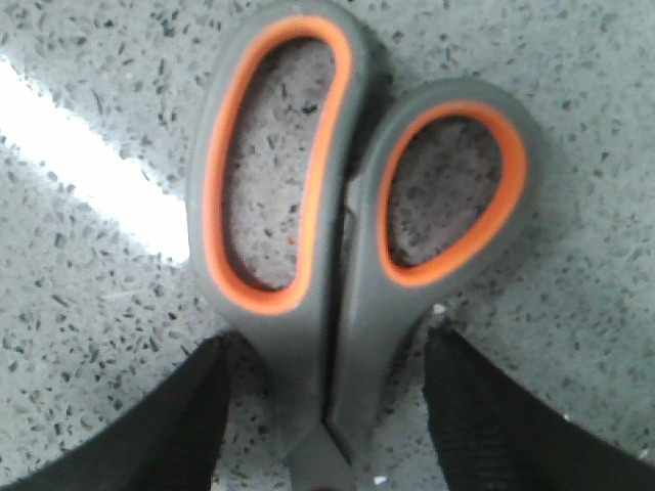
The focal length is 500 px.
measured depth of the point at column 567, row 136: 124mm
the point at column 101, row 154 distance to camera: 116mm
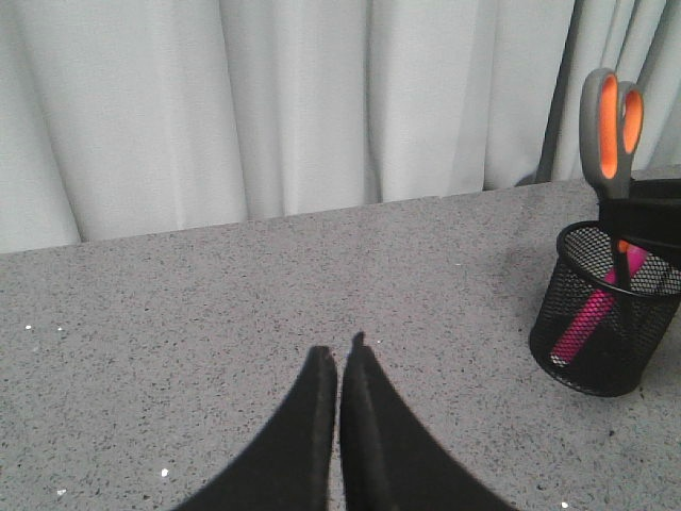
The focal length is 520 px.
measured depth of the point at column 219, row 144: 487mm
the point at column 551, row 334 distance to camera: 390mm
